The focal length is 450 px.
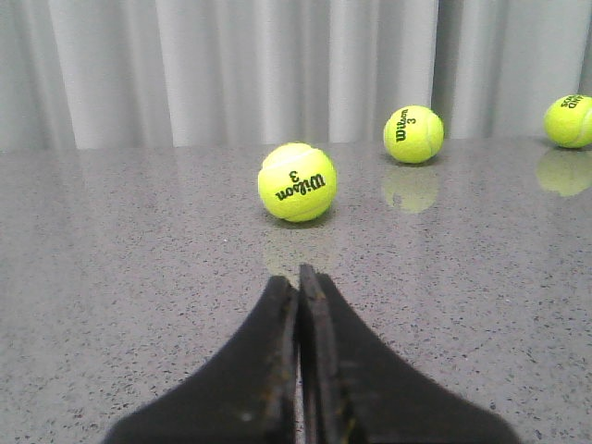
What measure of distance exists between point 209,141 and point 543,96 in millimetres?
483

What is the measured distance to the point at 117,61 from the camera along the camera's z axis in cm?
63.2

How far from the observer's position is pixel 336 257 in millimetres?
332

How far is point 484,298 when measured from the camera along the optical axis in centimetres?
27.6

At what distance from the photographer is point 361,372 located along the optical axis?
0.239ft

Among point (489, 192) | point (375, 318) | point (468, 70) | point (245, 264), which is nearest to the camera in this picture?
point (375, 318)

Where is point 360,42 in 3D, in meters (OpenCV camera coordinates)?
(0.086, -0.217, 0.621)

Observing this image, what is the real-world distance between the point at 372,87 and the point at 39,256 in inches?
18.60

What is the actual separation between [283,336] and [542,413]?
166mm

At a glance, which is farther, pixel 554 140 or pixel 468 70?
pixel 468 70

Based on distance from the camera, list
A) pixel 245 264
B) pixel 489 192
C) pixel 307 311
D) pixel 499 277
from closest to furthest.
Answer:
pixel 307 311, pixel 499 277, pixel 245 264, pixel 489 192

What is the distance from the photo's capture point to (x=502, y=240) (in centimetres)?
34.6

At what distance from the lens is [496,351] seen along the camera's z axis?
233 mm

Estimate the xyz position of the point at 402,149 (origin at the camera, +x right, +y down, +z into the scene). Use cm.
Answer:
(12.1, -6.0, 51.9)

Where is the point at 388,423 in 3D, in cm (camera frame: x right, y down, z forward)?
(1.2, 2.9, 6.0)

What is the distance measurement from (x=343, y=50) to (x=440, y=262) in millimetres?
389

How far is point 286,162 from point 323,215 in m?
0.067

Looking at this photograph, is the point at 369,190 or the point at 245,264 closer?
the point at 245,264

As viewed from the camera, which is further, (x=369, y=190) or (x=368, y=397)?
(x=369, y=190)

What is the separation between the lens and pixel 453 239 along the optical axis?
0.352 m

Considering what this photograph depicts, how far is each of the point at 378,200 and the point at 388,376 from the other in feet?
1.215

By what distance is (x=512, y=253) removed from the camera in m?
0.326

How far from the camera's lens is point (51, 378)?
0.229m
